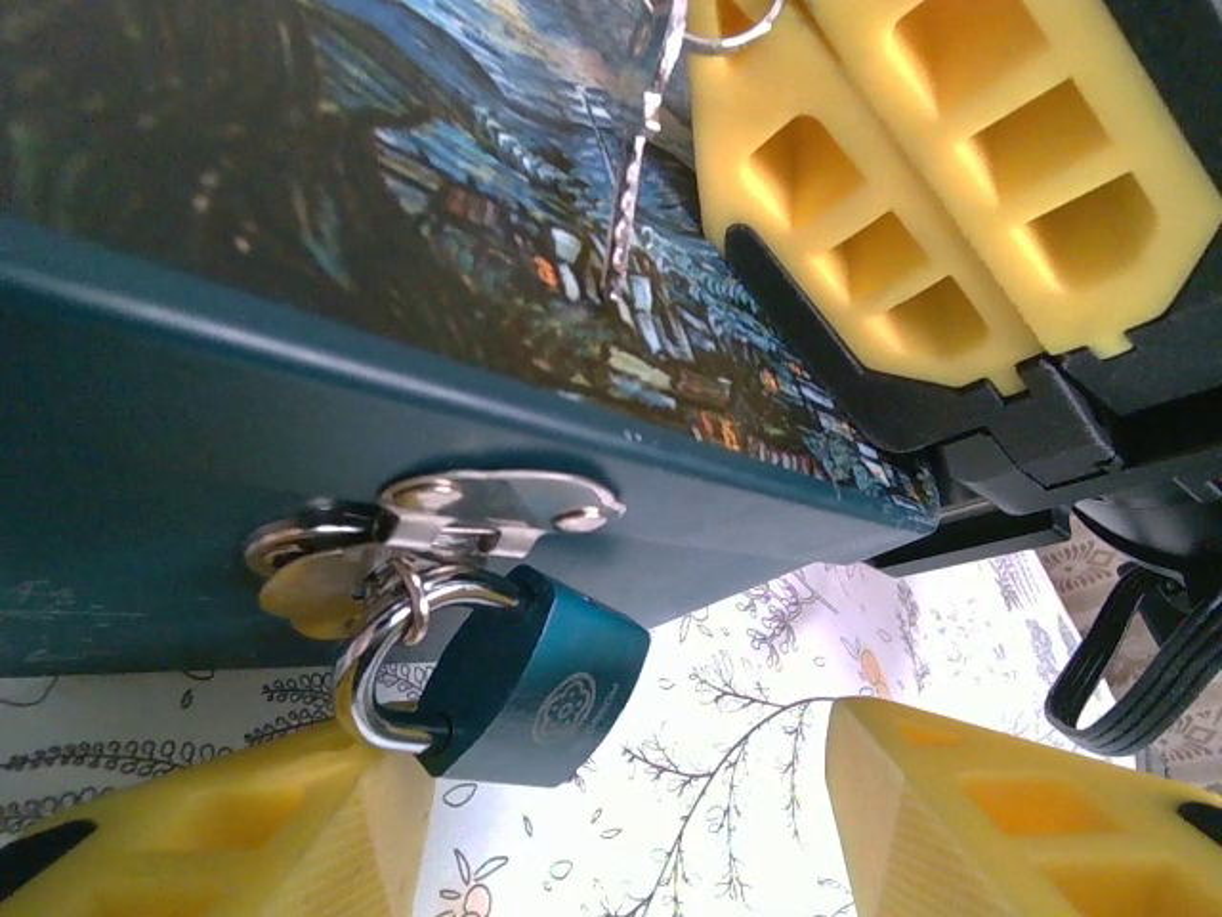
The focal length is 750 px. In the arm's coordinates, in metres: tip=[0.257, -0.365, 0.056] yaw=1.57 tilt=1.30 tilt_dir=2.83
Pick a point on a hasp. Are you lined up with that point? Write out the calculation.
Hasp: at (487, 505)
Where the gripper would land, going straight down: (443, 799)
Offset right in the image ≈ -0.041 m (measured parallel to the ground, though from here the point appears right of the landing spot)
Offset up in the image ≈ 0.002 m
Image right, in the arm's axes = (cos(yaw), sin(yaw)) = (cos(1.57), sin(1.57)) = (0.001, 1.000)
Image up, in the arm's axes = (-sin(yaw), cos(yaw)) = (-1.000, 0.001)
Move = offset right × image right + offset up × image up = -0.041 × (0.001, 1.000) + 0.002 × (-1.000, 0.001) = (-0.002, -0.041) m
New position = tip + move = (0.257, -0.365) + (-0.002, -0.041) = (0.255, -0.406) m
Length of the move = √((-0.002)² + (-0.041)²) = 0.041 m
Lined up (within 0.02 m)? 0.041 ≥ 0.02, so no
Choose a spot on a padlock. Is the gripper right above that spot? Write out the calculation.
Padlock: at (537, 690)
Where the gripper would land, going straight down: (443, 799)
Offset right in the image ≈ -0.020 m (measured parallel to the ground, though from here the point appears right of the landing spot)
Offset up in the image ≈ -0.002 m
Image right, in the arm's axes = (cos(yaw), sin(yaw)) = (cos(1.57), sin(1.57)) = (0.001, 1.000)
Image up, in the arm's axes = (-sin(yaw), cos(yaw)) = (-1.000, 0.001)
Move = offset right × image right + offset up × image up = -0.020 × (0.001, 1.000) + (-0.002) × (-1.000, 0.001) = (0.002, -0.020) m
New position = tip + move = (0.257, -0.365) + (0.002, -0.020) = (0.259, -0.385) m
Length of the move = √(0.002² + (-0.020)²) = 0.02010 m
Lined up (within 0.02 m)? 0.02010 ≥ 0.02, so no
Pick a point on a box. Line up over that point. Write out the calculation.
Box: at (289, 423)
Where the gripper would land, going straight down: (443, 799)
Offset right in the image ≈ -0.059 m
Offset up in the image ≈ -0.003 m
Image right, in the arm's axes = (cos(yaw), sin(yaw)) = (cos(1.57), sin(1.57)) = (0.001, 1.000)
Image up, in the arm's axes = (-sin(yaw), cos(yaw)) = (-1.000, 0.001)
Move = offset right × image right + offset up × image up = -0.059 × (0.001, 1.000) + (-0.003) × (-1.000, 0.001) = (0.003, -0.059) m
New position = tip + move = (0.257, -0.365) + (0.003, -0.059) = (0.260, -0.424) m
Length of the move = √(0.003² + (-0.059)²) = 0.059 m
Lined up before moving (within 0.02 m)? 0.059 ≥ 0.02, so no
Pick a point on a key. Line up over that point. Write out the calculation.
Key: at (631, 182)
Where the gripper would land, going straight down: (443, 799)
Offset right in the image ≈ -0.042 m (measured parallel to the ground, though from here the point appears right of the landing spot)
Offset up in the image ≈ 0.029 m
Image right, in the arm's axes = (cos(yaw), sin(yaw)) = (cos(1.57), sin(1.57)) = (0.001, 1.000)
Image up, in the arm's axes = (-sin(yaw), cos(yaw)) = (-1.000, 0.001)
Move = offset right × image right + offset up × image up = -0.042 × (0.001, 1.000) + 0.029 × (-1.000, 0.001) = (-0.029, -0.042) m
New position = tip + move = (0.257, -0.365) + (-0.029, -0.042) = (0.228, -0.407) m
Length of the move = √((-0.029)² + (-0.042)²) = 0.051 m
Lined up before moving (within 0.02 m)? 0.051 ≥ 0.02, so no
